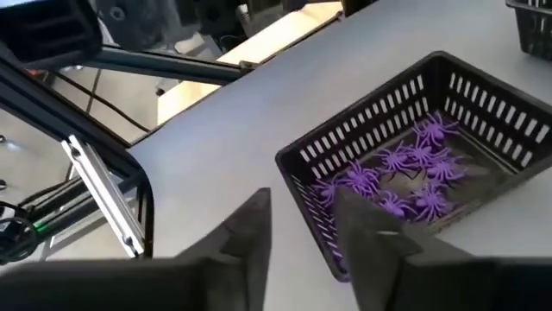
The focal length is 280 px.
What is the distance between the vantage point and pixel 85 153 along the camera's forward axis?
0.309 meters

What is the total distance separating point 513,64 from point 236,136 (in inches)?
11.11

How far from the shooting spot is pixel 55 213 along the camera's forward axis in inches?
16.52

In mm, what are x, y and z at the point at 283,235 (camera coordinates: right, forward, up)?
(7, 249, -72)

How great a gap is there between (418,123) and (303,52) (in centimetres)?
19.1

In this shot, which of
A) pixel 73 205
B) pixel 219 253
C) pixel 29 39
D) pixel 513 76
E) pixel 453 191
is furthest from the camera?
pixel 73 205

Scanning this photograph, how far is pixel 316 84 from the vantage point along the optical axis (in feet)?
1.090

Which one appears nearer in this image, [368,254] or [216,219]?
[368,254]

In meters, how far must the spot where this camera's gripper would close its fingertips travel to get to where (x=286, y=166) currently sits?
0.118

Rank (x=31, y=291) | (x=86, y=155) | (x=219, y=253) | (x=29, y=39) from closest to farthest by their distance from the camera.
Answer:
(x=31, y=291) < (x=219, y=253) < (x=29, y=39) < (x=86, y=155)

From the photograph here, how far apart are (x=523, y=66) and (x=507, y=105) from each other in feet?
0.293

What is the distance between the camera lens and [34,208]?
43.9 cm

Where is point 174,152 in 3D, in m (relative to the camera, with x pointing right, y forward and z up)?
(-0.139, 0.381, 0.003)

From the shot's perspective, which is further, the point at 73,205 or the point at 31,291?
the point at 73,205

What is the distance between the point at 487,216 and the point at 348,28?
0.266m

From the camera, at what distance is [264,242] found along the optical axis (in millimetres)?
80

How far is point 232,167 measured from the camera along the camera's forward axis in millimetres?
323

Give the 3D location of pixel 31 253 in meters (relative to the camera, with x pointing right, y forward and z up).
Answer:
(-0.369, 0.417, -0.150)

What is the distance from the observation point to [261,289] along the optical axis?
8.0 cm

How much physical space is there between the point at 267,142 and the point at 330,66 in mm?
120

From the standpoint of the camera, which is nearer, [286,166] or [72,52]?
[72,52]

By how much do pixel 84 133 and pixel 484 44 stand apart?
0.426m

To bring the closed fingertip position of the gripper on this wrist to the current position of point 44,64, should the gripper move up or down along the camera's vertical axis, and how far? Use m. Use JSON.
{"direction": "up", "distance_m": 0.061}

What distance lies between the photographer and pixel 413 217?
20.4 cm

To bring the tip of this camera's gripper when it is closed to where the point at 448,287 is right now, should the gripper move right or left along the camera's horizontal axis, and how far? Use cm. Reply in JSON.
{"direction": "right", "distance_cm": 1.8}

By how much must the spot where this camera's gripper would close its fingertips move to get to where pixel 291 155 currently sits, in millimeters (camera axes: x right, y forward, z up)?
(2, 121, 18)

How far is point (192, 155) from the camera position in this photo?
362mm
